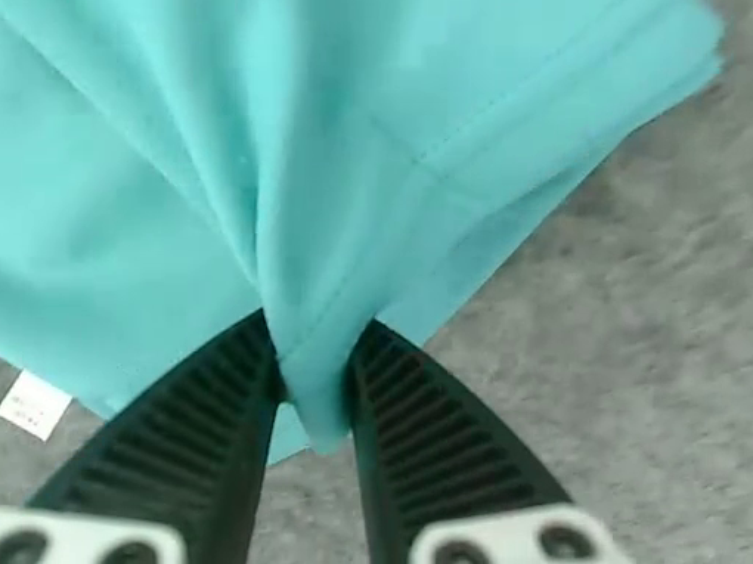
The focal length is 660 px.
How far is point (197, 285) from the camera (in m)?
0.154
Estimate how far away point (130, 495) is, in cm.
8.1
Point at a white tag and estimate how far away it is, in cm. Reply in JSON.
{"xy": [33, 406], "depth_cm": 18.7}
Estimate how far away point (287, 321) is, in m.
0.122
